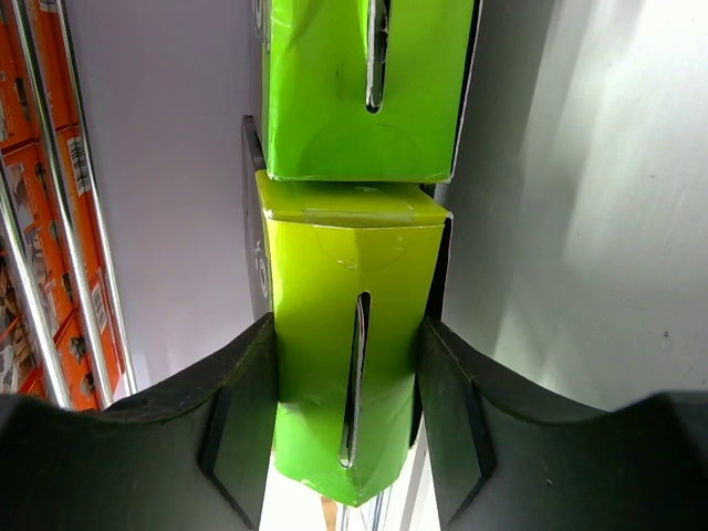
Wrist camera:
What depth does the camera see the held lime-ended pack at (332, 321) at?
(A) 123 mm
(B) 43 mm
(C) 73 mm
A
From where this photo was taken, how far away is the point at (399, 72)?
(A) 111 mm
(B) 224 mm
A
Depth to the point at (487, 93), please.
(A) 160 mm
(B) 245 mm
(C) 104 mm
A
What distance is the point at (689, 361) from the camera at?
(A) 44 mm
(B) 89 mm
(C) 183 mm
B
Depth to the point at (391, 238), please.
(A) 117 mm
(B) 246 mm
A
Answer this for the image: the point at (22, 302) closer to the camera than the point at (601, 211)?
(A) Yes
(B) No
B
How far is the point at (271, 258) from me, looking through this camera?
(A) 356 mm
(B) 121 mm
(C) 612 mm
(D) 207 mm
B
